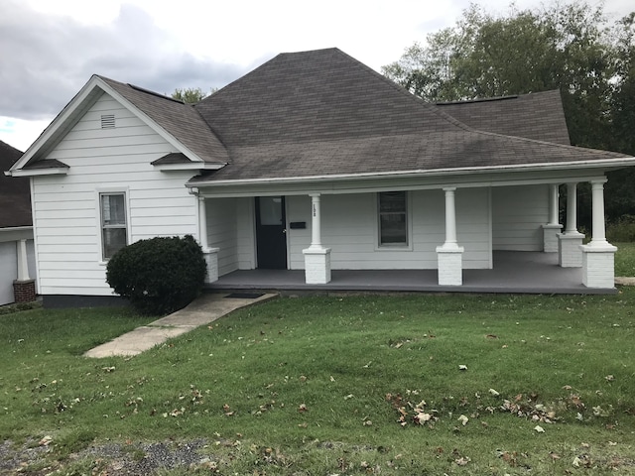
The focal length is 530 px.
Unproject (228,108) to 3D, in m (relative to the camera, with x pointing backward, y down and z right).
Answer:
(-14.96, -3.66, -2.51)

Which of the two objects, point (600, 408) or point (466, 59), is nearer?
point (600, 408)

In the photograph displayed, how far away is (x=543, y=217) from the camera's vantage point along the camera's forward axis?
51.6ft

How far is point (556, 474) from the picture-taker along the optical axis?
12.5ft

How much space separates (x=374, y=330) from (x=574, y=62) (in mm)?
27721

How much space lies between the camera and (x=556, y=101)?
14.5 m

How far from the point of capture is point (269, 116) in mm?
14320

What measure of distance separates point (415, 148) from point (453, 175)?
157 cm

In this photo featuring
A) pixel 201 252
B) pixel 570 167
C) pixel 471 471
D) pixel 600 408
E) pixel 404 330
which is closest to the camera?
pixel 471 471

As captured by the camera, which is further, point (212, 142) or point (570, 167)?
point (212, 142)

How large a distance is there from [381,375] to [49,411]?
3530mm

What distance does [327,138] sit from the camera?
1309 cm

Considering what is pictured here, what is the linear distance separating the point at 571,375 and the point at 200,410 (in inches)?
149

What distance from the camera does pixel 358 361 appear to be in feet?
20.2

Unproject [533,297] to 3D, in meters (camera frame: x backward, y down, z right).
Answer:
(-9.83, 1.11, 4.00)

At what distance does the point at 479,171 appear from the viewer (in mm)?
9969

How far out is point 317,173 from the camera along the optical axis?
11.1 metres

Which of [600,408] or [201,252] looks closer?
[600,408]

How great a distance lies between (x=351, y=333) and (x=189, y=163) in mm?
6019

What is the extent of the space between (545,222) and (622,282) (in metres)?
4.65

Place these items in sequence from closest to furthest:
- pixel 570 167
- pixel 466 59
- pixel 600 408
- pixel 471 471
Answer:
pixel 471 471
pixel 600 408
pixel 570 167
pixel 466 59

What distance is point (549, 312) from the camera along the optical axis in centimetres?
852

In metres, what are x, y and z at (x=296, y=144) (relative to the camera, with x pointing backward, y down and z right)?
(-13.18, -2.33, -0.53)
